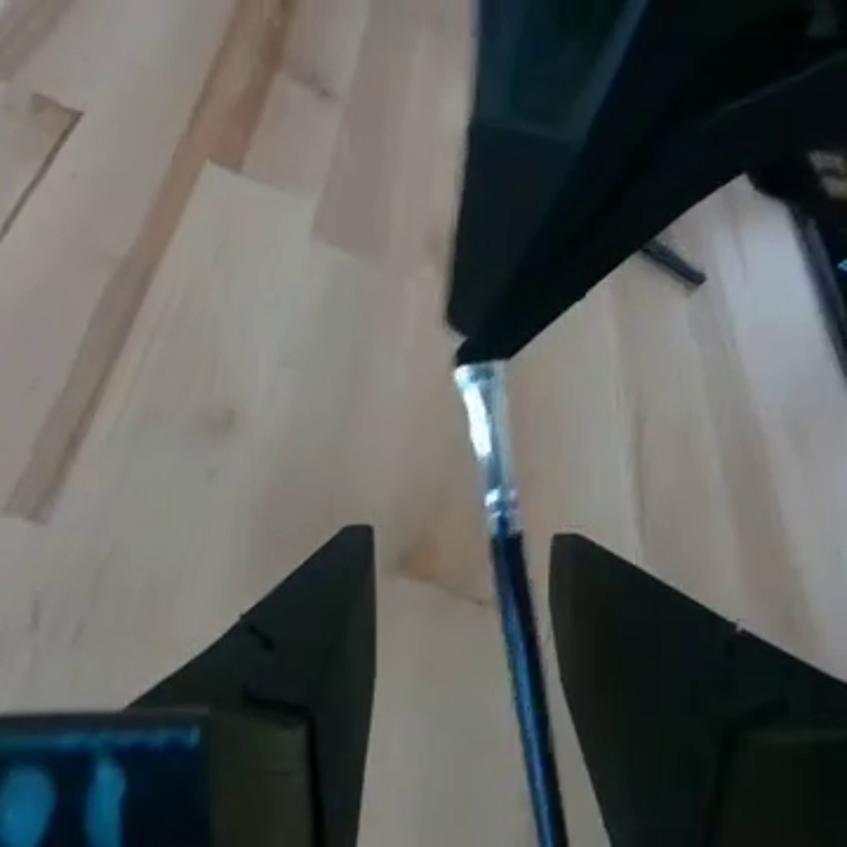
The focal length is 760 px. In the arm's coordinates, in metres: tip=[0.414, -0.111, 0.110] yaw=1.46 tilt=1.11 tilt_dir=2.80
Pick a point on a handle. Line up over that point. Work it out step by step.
Handle: at (514, 587)
Spot straight below the gripper: (280, 750)
Gap right in the image ≈ 0.015 m
Gap up in the image ≈ 0.007 m
Image right, in the arm's axes = (cos(yaw), sin(yaw)) = (cos(1.46), sin(1.46)) = (0.111, 0.994)
Image up, in the arm's axes = (-sin(yaw), cos(yaw)) = (-0.994, 0.111)
Move = gap right * image right + gap up * image up = 0.015 * (0.111, 0.994) + 0.007 * (-0.994, 0.111) = (-0.005, 0.016) m
Target = tip + move = (0.414, -0.111) + (-0.005, 0.016) = (0.409, -0.095) m
Distance to move = sqrt((-0.005)^2 + 0.016^2) = 0.017 m
Lined up already (within 0.02 m)? 0.017 < 0.02, so yes
